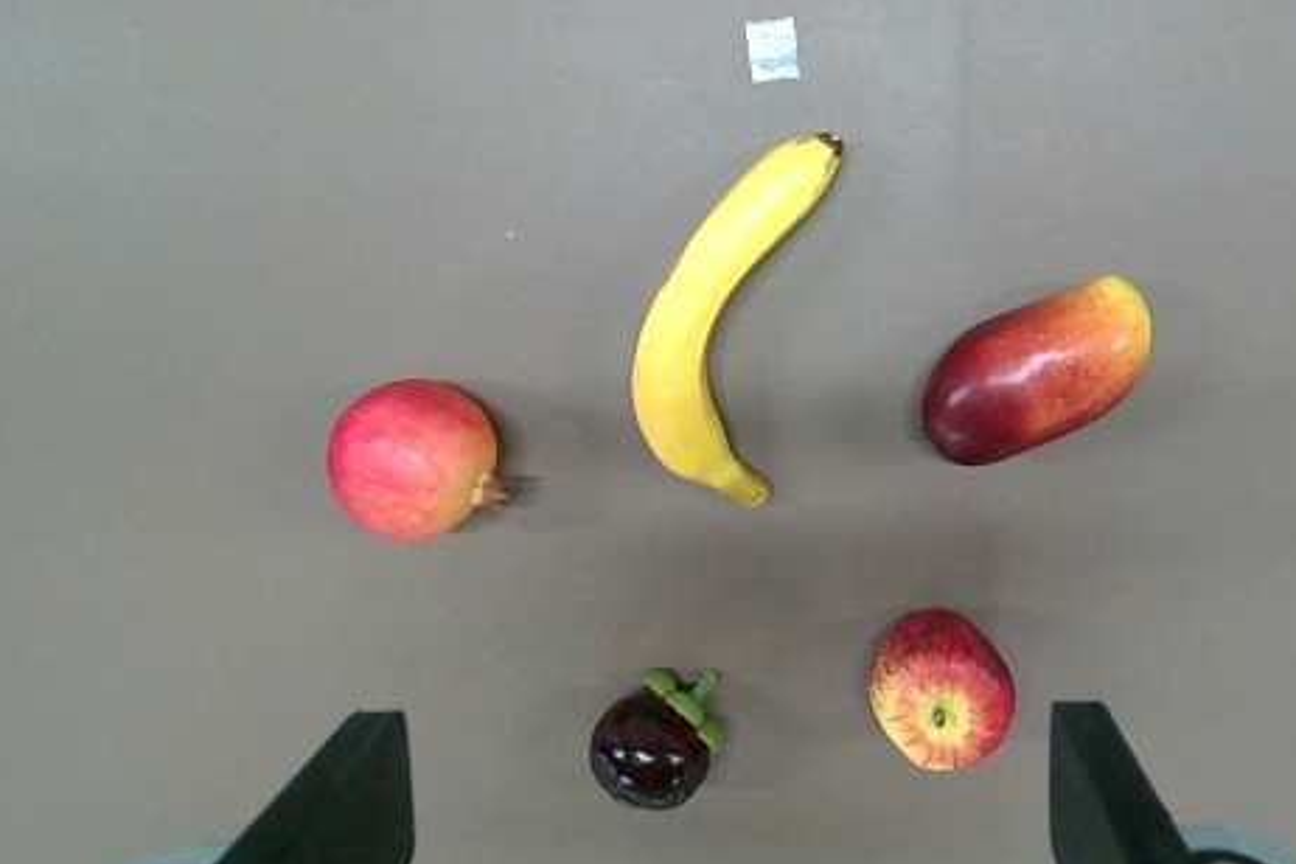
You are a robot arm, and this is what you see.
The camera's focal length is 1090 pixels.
To get the small red apple over to the yellow banana, would it have to go right or left in the image?
left
Is the small red apple too wide to go between the gripper's fingers at their full opening of 3 centimetres? True or false?
true
If the robot picked up the yellow banana and carried it over to the small red apple, would it move up or down in the image?
down
